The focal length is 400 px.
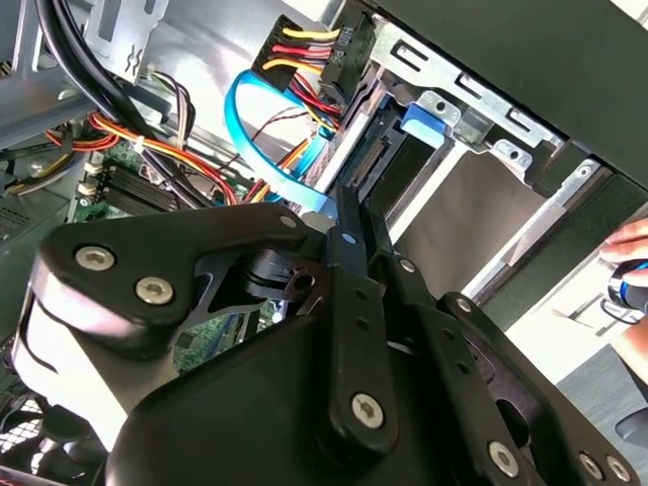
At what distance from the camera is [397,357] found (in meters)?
0.091

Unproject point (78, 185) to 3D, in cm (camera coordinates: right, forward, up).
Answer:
(-20.8, 33.7, 4.7)

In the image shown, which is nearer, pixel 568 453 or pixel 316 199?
pixel 568 453

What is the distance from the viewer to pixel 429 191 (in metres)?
0.169

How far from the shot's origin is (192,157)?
0.756ft

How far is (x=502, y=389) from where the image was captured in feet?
0.327

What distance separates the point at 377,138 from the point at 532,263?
81 mm

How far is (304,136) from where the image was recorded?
313 mm

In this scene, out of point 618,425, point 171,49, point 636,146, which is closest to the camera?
point 636,146

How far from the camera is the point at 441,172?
16.5cm

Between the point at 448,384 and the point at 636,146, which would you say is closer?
the point at 448,384

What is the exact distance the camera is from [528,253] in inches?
6.39

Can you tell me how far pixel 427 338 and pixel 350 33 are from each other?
0.301 ft

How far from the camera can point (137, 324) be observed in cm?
6.6

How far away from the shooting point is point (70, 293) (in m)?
0.066

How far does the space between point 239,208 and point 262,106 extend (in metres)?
0.219

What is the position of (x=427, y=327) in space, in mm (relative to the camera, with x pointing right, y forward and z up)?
(25, 94, -20)

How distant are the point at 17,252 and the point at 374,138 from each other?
288 mm

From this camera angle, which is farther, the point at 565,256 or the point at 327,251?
the point at 565,256

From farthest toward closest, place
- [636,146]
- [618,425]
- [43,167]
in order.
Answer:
[618,425] > [43,167] > [636,146]

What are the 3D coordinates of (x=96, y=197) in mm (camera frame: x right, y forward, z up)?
(-179, 315, 34)

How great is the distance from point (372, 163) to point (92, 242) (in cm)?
11.6

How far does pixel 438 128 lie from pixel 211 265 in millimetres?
102
